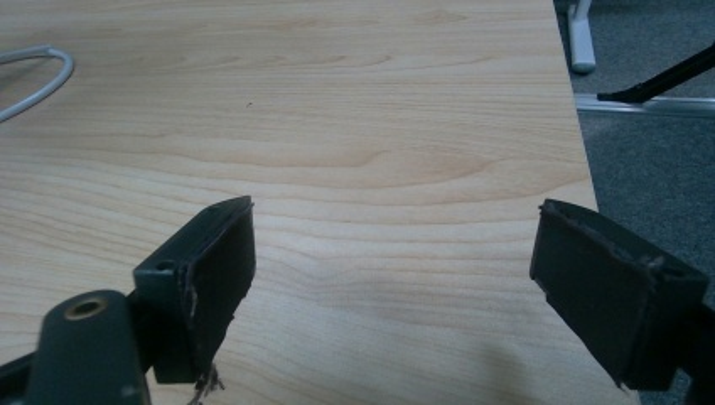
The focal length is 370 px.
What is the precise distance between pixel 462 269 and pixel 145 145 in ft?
0.62

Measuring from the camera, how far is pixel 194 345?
0.221 ft

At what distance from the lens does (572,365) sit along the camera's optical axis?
0.352 feet

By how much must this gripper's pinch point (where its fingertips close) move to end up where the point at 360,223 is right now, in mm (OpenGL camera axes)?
(-7, -2, -42)

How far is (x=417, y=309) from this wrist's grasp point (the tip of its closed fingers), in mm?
35

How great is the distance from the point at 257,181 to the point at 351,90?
0.09m

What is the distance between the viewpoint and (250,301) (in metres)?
0.14

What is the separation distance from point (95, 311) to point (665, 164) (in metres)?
1.21

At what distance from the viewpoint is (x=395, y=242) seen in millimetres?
145

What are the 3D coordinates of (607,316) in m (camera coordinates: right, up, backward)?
(0.049, -0.022, -0.070)

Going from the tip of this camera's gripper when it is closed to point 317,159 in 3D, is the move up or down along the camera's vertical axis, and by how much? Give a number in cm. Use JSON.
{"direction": "up", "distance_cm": 2.8}

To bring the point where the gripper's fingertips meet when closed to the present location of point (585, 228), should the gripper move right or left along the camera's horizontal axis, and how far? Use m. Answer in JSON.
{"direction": "right", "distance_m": 0.039}

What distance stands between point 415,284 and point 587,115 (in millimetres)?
1197

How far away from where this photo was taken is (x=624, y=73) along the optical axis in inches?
47.34

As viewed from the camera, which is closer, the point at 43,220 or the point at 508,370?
the point at 508,370

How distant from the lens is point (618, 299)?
6.8 centimetres

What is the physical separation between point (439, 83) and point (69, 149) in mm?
229

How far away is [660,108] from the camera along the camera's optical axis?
1057 mm

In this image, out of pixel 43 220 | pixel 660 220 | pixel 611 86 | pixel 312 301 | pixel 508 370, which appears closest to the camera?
pixel 508 370

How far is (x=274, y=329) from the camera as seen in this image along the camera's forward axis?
0.417ft

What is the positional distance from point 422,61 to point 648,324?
0.21 metres

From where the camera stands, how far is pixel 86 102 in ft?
0.86

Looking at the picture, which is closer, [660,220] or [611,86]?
[660,220]

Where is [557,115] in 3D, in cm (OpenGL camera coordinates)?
(10.1, 4.4, -18.5)

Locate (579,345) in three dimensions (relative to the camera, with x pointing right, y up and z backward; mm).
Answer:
(68, -44, -111)

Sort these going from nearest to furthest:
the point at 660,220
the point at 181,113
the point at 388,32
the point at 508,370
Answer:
the point at 508,370, the point at 181,113, the point at 388,32, the point at 660,220

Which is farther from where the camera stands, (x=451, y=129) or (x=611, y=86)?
(x=611, y=86)
